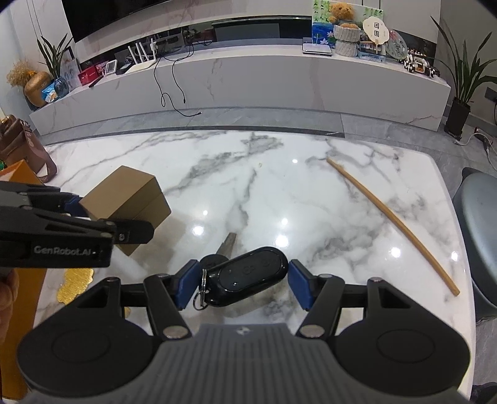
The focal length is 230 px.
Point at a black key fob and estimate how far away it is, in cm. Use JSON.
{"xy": [249, 274], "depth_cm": 13.9}
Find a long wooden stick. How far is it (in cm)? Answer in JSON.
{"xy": [378, 204], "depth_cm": 22.4}
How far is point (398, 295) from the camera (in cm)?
6.9
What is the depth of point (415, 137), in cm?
91.5
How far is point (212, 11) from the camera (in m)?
0.956
